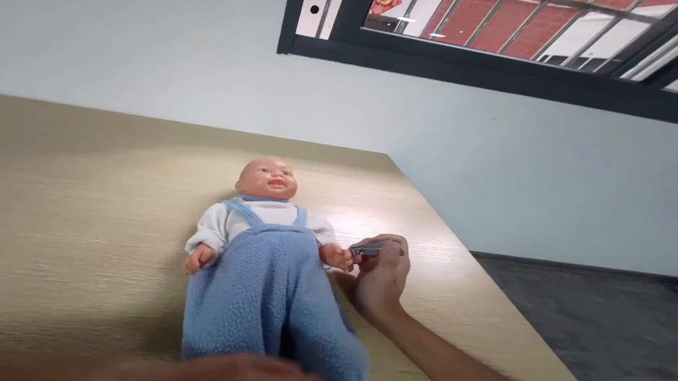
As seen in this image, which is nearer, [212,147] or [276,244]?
[276,244]

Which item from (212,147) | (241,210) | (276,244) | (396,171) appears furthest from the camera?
(396,171)

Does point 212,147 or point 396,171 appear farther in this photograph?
point 396,171

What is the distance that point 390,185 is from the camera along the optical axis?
2.124 feet

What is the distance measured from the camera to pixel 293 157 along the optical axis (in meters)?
0.593

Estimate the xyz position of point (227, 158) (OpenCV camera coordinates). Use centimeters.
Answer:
(-25.9, -9.9, 47.8)

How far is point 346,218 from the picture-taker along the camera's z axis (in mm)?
473

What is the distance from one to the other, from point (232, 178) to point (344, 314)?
350mm

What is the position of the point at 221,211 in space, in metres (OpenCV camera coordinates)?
(-0.175, 0.044, 0.311)

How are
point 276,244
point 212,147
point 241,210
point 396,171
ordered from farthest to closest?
point 396,171
point 212,147
point 241,210
point 276,244

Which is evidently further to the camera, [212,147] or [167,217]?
[212,147]

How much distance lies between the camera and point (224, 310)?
19.0 centimetres

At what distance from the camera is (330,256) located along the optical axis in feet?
0.990

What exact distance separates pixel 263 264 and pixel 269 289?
0.031 m

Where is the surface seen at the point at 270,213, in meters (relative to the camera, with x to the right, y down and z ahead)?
(-0.098, 0.044, 0.317)

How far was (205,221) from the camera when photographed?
302 millimetres

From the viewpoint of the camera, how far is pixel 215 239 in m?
0.271

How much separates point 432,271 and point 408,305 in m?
0.096

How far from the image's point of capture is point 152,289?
0.774ft

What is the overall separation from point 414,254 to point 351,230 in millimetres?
115

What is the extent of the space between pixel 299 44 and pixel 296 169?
15.88 inches

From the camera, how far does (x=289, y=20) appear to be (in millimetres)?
463

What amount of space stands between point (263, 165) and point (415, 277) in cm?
33.5
